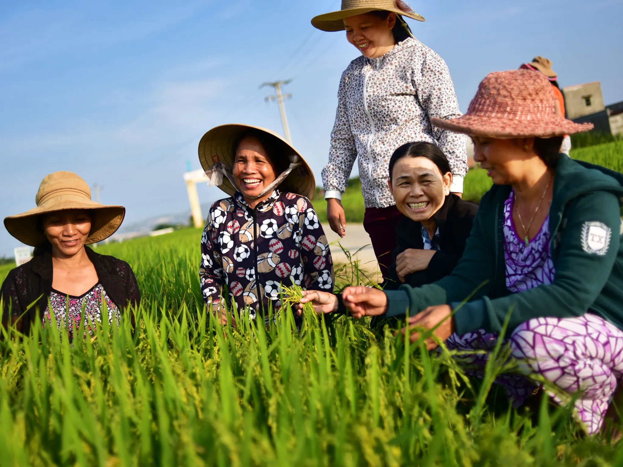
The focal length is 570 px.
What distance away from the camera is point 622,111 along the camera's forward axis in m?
20.5

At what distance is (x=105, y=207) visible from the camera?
9.32ft

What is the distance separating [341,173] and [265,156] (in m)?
0.55

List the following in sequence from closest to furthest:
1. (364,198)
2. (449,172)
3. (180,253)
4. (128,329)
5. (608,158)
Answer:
(128,329) < (449,172) < (364,198) < (180,253) < (608,158)

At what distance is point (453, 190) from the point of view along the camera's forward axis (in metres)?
2.59

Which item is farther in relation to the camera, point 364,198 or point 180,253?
point 180,253

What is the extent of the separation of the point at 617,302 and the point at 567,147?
1.57m

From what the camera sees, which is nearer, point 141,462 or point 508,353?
point 141,462

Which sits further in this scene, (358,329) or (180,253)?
(180,253)

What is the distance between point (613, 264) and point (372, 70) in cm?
159

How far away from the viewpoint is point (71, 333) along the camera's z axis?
8.62 feet

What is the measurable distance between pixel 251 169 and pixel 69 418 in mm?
1662

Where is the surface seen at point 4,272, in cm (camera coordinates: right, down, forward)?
(-514, 66, 941)

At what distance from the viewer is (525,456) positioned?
3.67 ft

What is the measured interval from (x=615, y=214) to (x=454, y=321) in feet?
1.77

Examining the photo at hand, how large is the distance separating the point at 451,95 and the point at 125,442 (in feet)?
7.08

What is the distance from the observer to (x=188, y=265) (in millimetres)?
3946

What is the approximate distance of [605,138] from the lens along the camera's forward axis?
15217mm

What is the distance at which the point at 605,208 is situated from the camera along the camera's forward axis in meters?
1.60

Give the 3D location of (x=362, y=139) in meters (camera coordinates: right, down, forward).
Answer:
(0.26, -0.49, 2.92)

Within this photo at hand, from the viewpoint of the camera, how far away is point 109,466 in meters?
1.10

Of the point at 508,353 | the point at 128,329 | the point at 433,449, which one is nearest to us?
the point at 433,449

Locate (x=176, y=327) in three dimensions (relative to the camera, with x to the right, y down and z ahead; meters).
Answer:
(-0.52, 0.36, 2.16)
